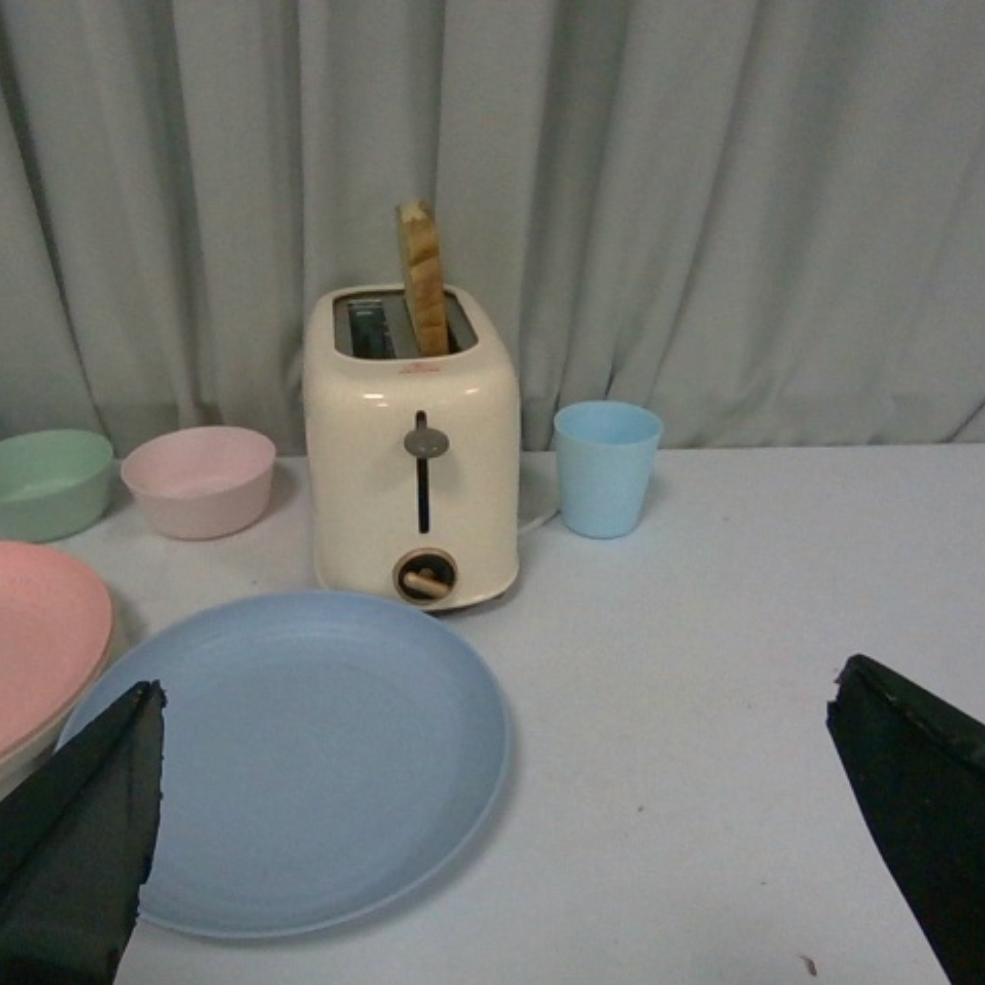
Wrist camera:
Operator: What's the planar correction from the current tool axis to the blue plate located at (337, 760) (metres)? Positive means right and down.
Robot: (-0.040, 0.257)
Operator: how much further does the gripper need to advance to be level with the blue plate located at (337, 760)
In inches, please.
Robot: 8.8
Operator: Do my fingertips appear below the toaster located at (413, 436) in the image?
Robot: yes
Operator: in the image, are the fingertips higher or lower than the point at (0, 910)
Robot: higher
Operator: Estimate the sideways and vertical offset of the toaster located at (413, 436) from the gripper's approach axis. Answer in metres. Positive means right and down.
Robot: (-0.001, 0.124)
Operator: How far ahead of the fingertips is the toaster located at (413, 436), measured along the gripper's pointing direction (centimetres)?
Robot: 33.3
